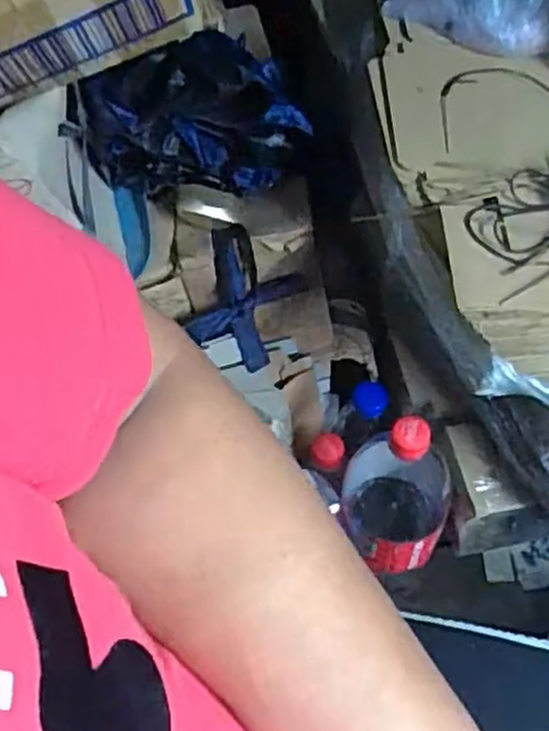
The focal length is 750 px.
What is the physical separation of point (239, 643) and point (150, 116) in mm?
420

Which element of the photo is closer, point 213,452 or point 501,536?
point 213,452

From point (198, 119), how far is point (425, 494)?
400mm

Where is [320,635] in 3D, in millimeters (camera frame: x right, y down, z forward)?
(16, 93, 265)

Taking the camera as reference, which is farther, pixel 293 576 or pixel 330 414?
pixel 330 414

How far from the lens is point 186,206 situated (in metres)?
0.581

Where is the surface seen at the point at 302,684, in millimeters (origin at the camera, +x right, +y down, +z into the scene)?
(10, 109, 265)

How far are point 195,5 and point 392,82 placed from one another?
0.162m

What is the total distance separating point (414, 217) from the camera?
482mm

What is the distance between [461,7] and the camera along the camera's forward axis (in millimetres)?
545

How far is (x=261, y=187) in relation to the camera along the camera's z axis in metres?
0.625

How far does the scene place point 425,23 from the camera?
562mm

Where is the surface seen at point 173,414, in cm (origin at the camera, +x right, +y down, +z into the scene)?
(-3.6, 1.7, 27.8)

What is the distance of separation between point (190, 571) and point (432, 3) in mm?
477

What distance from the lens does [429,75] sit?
0.542 meters

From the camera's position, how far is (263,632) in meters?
0.266

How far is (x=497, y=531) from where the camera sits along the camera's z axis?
679mm

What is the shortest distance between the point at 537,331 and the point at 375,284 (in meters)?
0.297

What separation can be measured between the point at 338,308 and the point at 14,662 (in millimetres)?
601

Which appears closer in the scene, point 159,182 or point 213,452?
point 213,452

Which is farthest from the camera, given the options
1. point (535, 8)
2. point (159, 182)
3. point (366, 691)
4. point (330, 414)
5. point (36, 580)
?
point (330, 414)

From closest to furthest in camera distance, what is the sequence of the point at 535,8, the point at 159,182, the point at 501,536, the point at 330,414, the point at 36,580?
the point at 36,580, the point at 535,8, the point at 159,182, the point at 501,536, the point at 330,414

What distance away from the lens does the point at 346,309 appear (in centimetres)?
73.9
